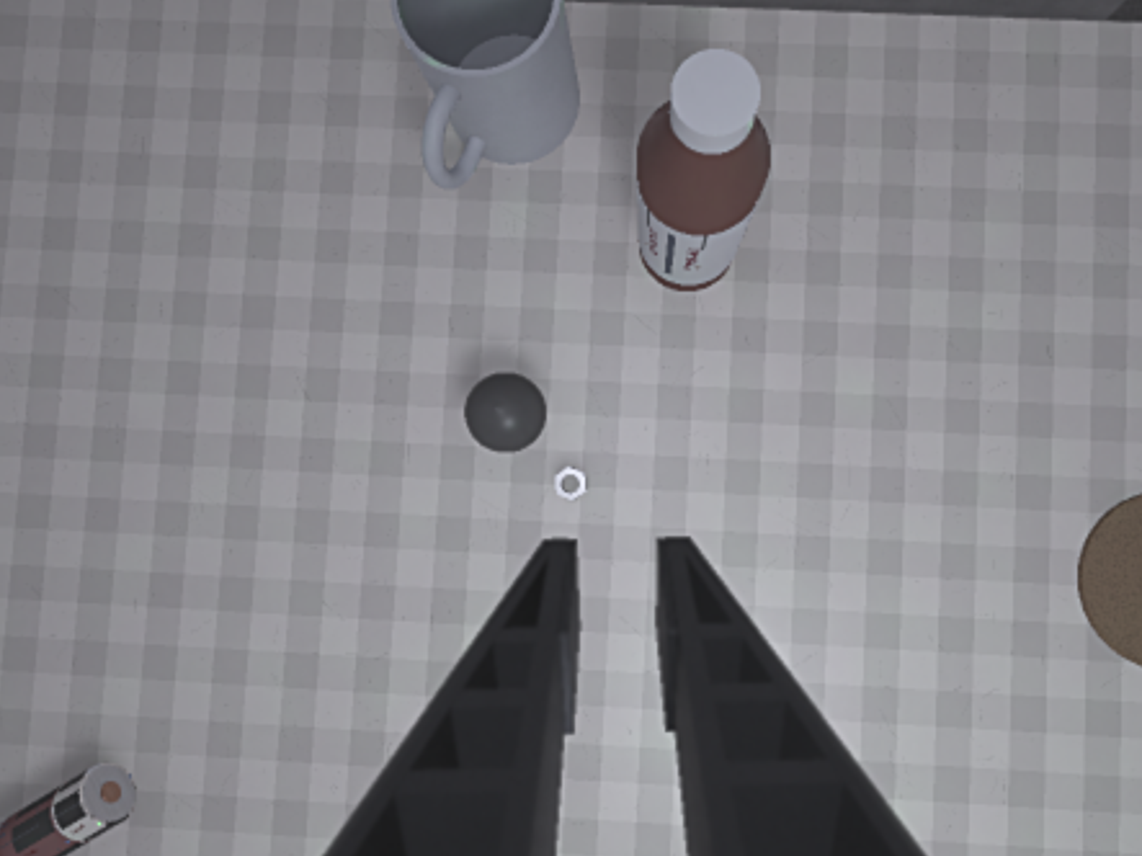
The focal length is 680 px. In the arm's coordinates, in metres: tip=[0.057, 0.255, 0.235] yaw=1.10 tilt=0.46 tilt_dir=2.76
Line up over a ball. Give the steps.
Ball: pixel (506, 413)
Going straight down, the gripper lands at: (637, 500)
Gap right in the picture ≈ -0.064 m
Gap up in the picture ≈ 0.046 m
Picture right, in the arm's axes = (cos(yaw), sin(yaw)) = (cos(1.10), sin(1.10)) = (0.454, 0.891)
Picture up, in the arm's axes = (-sin(yaw), cos(yaw)) = (-0.891, 0.454)
Move = gap right × picture right + gap up × picture up = -0.064 × (0.454, 0.891) + 0.046 × (-0.891, 0.454) = (-0.070, -0.036) m
Goal = tip + move = (0.057, 0.255) + (-0.070, -0.036) = (-0.013, 0.219) m
Length of the move = √((-0.070)² + (-0.036)²) = 0.079 m
Lined up already (within 0.02 m)? 0.079 ≥ 0.02, so no
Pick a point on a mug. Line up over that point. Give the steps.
Mug: pixel (485, 34)
Going straight down, the gripper lands at: (637, 500)
Gap right in the picture ≈ -0.080 m
Gap up in the picture ≈ 0.263 m
Picture right, in the arm's axes = (cos(yaw), sin(yaw)) = (cos(1.10), sin(1.10)) = (0.454, 0.891)
Picture up, in the arm's axes = (-sin(yaw), cos(yaw)) = (-0.891, 0.454)
Move = gap right × picture right + gap up × picture up = -0.080 × (0.454, 0.891) + 0.263 × (-0.891, 0.454) = (-0.271, 0.048) m
Goal = tip + move = (0.057, 0.255) + (-0.271, 0.048) = (-0.214, 0.303) m
Length of the move = √((-0.271)² + 0.048²) = 0.275 m
Lined up already (within 0.02 m)? 0.275 ≥ 0.02, so no
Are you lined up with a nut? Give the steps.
Nut: pixel (563, 491)
Going straight down, the gripper lands at: (637, 500)
Gap right in the picture ≈ -0.040 m
Gap up in the picture ≈ 0.006 m
Picture right, in the arm's axes = (cos(yaw), sin(yaw)) = (cos(1.10), sin(1.10)) = (0.454, 0.891)
Picture up, in the arm's axes = (-sin(yaw), cos(yaw)) = (-0.891, 0.454)
Move = gap right × picture right + gap up × picture up = -0.040 × (0.454, 0.891) + 0.006 × (-0.891, 0.454) = (-0.024, -0.033) m
Goal = tip + move = (0.057, 0.255) + (-0.024, -0.033) = (0.033, 0.222) m
Length of the move = √((-0.024)² + (-0.033)²) = 0.041 m
Lined up (within 0.02 m)? 0.041 ≥ 0.02, so no
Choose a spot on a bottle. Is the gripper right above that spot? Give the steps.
Bottle: pixel (699, 171)
Going straight down, the gripper lands at: (637, 500)
Gap right in the picture ≈ 0.027 m
Gap up in the picture ≈ 0.128 m
Picture right, in the arm's axes = (cos(yaw), sin(yaw)) = (cos(1.10), sin(1.10)) = (0.454, 0.891)
Picture up, in the arm's axes = (-sin(yaw), cos(yaw)) = (-0.891, 0.454)
Move = gap right × picture right + gap up × picture up = 0.027 × (0.454, 0.891) + 0.128 × (-0.891, 0.454) = (-0.102, 0.082) m
Goal = tip + move = (0.057, 0.255) + (-0.102, 0.082) = (-0.045, 0.337) m
Length of the move = √((-0.102)² + 0.082²) = 0.131 m
Lined up (within 0.02 m)? 0.131 ≥ 0.02, so no
